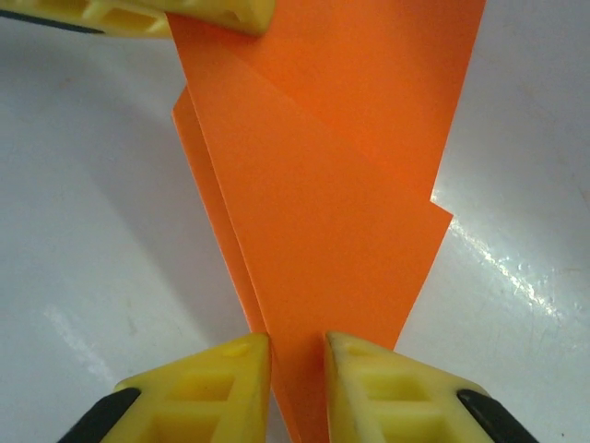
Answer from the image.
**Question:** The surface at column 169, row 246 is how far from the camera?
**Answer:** The camera is 11.9 centimeters from the surface at column 169, row 246.

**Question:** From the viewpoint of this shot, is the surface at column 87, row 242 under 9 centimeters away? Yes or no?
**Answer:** no

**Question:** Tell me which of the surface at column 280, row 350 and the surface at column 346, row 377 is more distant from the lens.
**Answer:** The farther one is the surface at column 280, row 350.

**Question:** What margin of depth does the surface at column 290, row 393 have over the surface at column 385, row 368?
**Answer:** Estimated 2.8 centimeters.

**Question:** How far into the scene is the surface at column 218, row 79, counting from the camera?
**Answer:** 11.2 centimeters or so.

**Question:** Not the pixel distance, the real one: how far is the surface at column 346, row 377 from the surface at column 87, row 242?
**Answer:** About 9.5 centimeters, straight-line.

